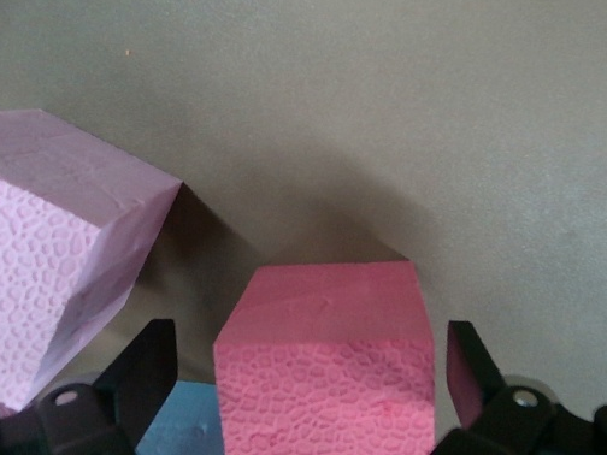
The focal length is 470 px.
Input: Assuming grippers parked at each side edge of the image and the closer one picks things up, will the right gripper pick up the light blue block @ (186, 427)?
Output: no
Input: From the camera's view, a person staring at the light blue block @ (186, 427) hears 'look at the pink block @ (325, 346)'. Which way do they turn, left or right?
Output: right
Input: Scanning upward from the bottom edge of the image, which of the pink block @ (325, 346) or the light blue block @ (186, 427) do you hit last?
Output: the pink block
